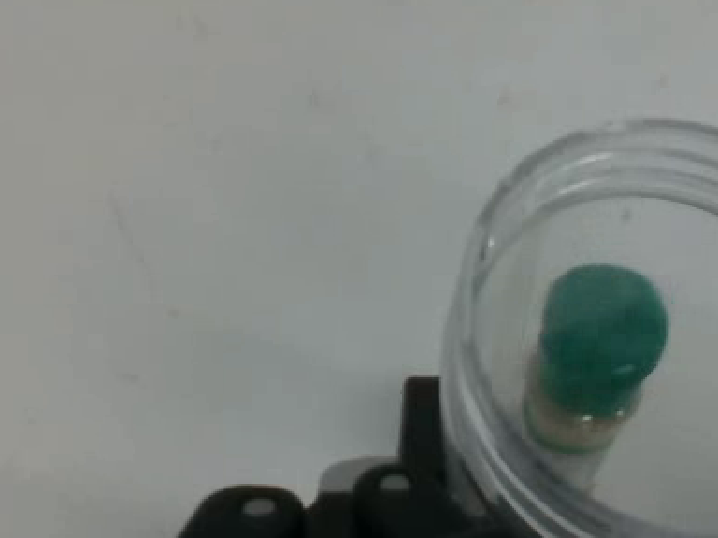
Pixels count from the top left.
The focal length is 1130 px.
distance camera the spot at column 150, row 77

49.6 centimeters

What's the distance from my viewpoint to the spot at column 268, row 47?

51.1 centimeters

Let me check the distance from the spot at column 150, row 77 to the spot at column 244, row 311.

12.9 centimeters

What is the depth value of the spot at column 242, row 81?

49.8 centimeters

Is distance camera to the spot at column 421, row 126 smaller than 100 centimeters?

yes

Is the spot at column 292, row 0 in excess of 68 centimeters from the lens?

no

